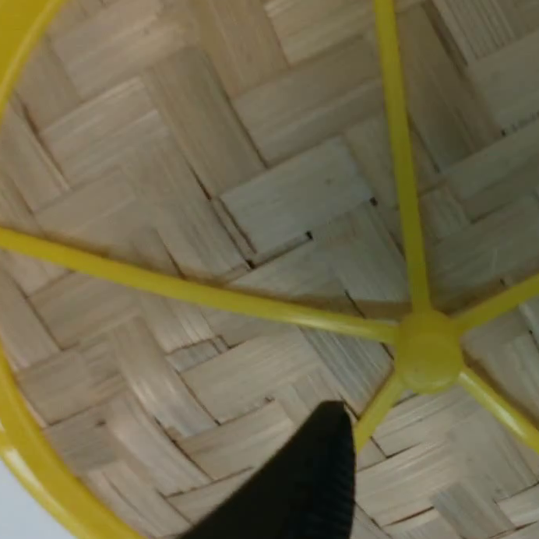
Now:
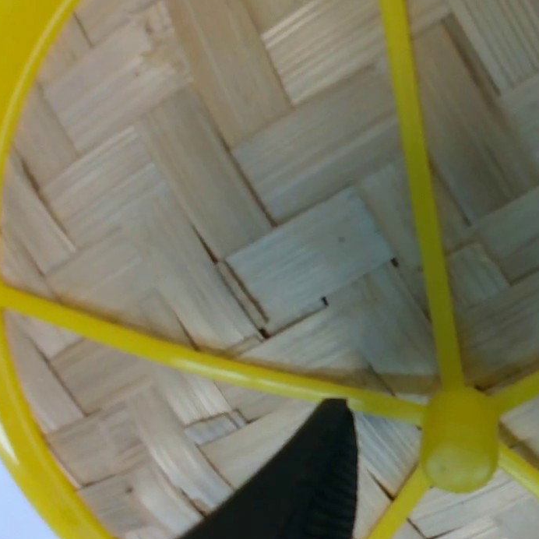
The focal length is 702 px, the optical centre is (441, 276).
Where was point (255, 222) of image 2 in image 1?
[250, 164]
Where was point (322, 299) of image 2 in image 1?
[307, 233]
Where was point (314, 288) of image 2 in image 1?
[300, 223]
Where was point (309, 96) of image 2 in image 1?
[305, 58]
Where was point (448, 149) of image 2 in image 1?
[423, 108]
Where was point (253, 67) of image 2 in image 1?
[259, 28]
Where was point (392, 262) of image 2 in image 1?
[372, 201]
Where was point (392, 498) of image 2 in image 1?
[359, 418]
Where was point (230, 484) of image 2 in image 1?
[208, 412]
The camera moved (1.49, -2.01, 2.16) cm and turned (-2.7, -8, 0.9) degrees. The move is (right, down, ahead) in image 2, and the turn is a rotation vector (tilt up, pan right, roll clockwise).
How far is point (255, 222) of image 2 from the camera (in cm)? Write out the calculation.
In image 1: (250, 164)
Lens distortion: small
Corrected for the turn = (250, 164) rotated by (2.7, 8, -0.9) degrees = (349, 136)
Disparity in x = 349 - 255 = 94 px
Pixels from centre = 349 - 441 = -92 px
Depth = (focal length * move right - pixels from centre * move ahead) / disparity = (702 * 1.49 - (-92) * 2.16) / 94 = (1045.98 - (-198.72)) / 94 = 1244.7 / 94 = 13.2 cm
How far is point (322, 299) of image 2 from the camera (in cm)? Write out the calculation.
In image 1: (307, 233)
Lens distortion: small
Corrected for the turn = (307, 233) rotated by (2.7, 8, -0.9) degrees = (405, 202)
Disparity in y = 202 - 299 = -97 px
Pixels from centre = 202 - 276 = -74 px
Depth = (focal length * move down - pixels from centre * move ahead) / disparity = (702 * (-2.01) - (-74) * 2.16) / (-97) = (-1411.02 - (-159.84)) / (-97) = -1251.18 / (-97) = 12.9 cm
